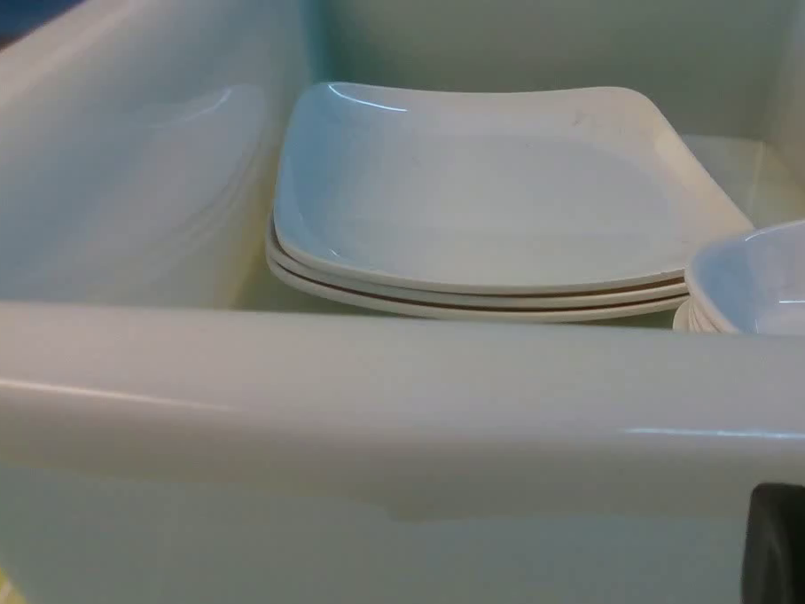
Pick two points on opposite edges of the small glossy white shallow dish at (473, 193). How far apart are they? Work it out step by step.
Actual size ≈ 23.5 cm
Edges: (278, 186), (726, 194)
Apparent size = √((726 − 278)² + (194 − 186)²) = 448 px
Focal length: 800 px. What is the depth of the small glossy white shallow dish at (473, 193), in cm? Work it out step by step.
Depth = focal length × actual size / apparent size = 800 × 23.5 / 448 = 42.0 cm
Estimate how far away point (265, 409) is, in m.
0.122
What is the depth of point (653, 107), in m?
0.516
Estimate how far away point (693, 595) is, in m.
0.153
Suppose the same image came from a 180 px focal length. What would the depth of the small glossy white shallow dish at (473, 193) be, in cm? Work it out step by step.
Depth = focal length × actual size / apparent size = 180 × 23.5 / 448 = 9.4 cm
